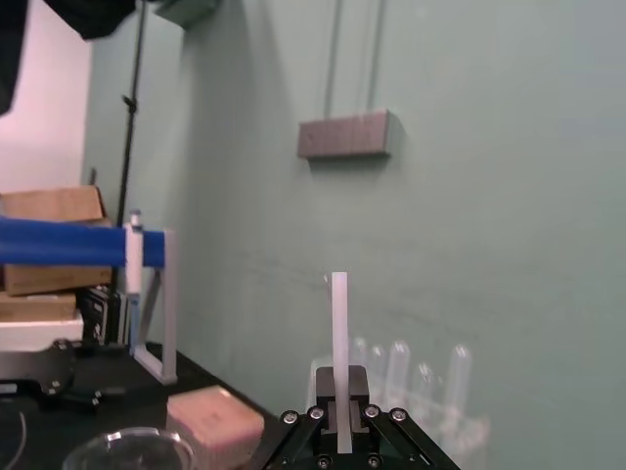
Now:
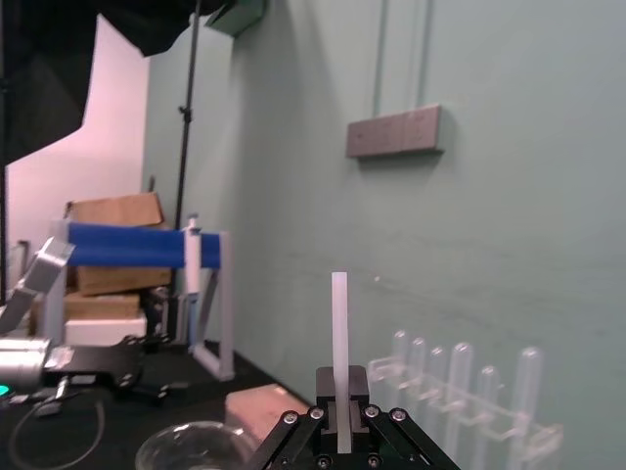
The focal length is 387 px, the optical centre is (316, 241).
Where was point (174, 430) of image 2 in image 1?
[106, 439]
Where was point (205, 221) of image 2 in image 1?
[151, 218]
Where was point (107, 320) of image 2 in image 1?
[38, 322]
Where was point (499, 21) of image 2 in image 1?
[444, 33]
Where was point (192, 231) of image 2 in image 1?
[134, 228]
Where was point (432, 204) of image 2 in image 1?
[380, 206]
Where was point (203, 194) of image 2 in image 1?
[149, 189]
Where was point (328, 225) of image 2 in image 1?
[277, 225]
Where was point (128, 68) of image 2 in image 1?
[68, 50]
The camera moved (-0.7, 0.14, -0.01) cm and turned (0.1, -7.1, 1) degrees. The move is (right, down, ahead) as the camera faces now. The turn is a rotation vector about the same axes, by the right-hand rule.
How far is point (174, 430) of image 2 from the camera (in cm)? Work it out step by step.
In image 1: (106, 439)
Lens distortion: small
Without the rotation = (106, 439) rotated by (-0.1, 7.1, -1) degrees = (168, 432)
Shift in x = 168 − 174 = -6 px, too small to triangulate
Depth ≈ 34.8 cm
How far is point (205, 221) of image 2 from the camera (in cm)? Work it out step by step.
In image 1: (151, 218)
Lens distortion: small
Without the rotation = (151, 218) rotated by (-0.1, 7.1, -1) degrees = (205, 222)
Shift in y = 222 − 221 = 1 px, too small to triangulate
Depth ≈ 174.0 cm
